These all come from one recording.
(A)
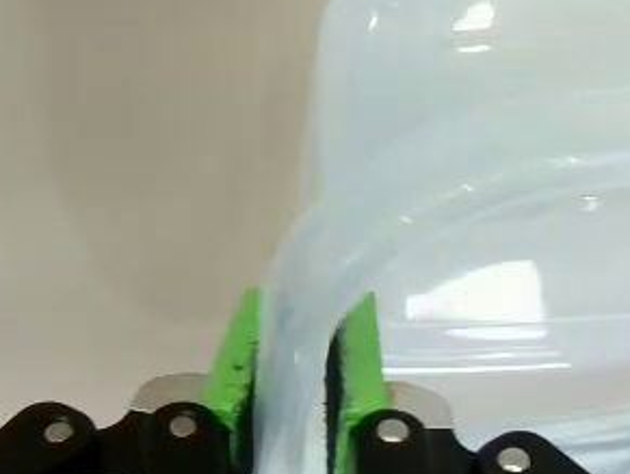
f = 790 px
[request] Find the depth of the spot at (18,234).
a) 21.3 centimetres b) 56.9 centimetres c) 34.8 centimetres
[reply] a
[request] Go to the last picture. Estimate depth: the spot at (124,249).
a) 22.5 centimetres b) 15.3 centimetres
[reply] a
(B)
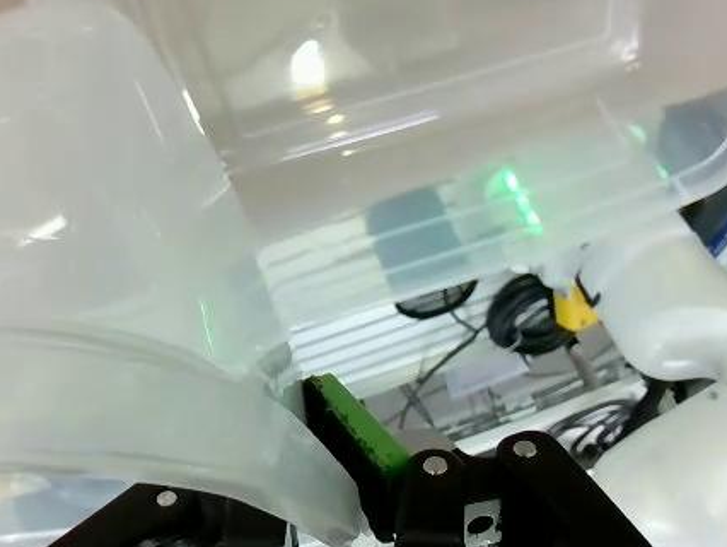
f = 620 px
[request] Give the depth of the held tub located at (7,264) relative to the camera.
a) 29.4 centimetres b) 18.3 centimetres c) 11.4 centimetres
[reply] a
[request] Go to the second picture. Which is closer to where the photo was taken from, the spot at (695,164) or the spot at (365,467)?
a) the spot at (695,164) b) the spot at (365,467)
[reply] b
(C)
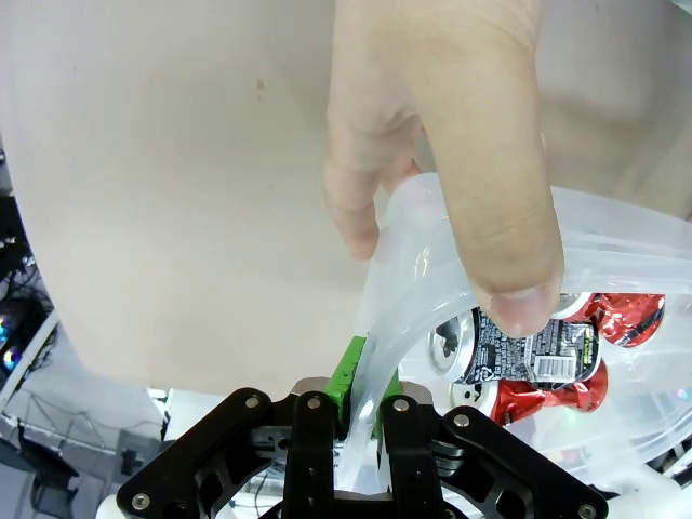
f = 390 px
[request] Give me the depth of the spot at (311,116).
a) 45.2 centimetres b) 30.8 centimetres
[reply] b
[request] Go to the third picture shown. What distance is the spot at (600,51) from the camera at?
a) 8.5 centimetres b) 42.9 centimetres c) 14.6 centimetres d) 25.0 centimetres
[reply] d
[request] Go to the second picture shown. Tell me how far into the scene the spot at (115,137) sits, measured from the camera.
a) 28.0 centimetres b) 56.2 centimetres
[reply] a
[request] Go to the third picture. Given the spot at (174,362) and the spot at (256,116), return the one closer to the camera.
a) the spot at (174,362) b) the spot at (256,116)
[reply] b
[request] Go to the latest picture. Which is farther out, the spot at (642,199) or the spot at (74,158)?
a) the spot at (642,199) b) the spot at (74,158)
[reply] a
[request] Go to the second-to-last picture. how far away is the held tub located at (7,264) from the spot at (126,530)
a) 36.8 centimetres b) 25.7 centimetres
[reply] b
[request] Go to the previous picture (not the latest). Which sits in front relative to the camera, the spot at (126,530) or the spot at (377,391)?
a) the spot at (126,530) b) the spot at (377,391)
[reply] a
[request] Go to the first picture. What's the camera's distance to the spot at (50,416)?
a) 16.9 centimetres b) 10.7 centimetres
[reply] b
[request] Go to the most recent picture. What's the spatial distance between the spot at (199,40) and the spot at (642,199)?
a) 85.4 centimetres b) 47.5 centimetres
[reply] b
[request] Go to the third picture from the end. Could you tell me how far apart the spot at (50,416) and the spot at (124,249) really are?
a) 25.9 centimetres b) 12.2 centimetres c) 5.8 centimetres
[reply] b
